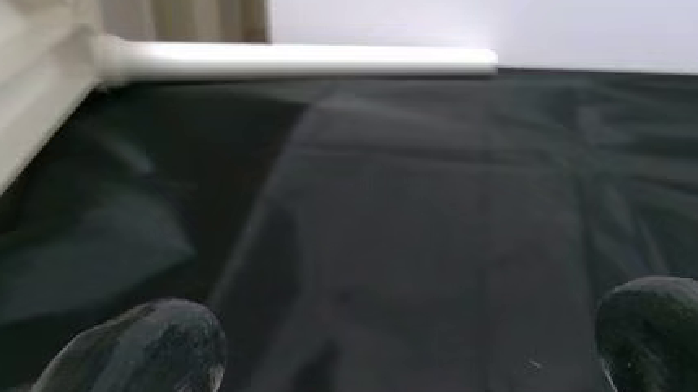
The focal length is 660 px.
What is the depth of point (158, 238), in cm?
37.7
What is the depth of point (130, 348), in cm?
7.6
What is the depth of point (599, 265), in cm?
36.7
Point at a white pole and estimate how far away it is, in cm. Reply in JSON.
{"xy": [124, 60], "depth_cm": 52.4}
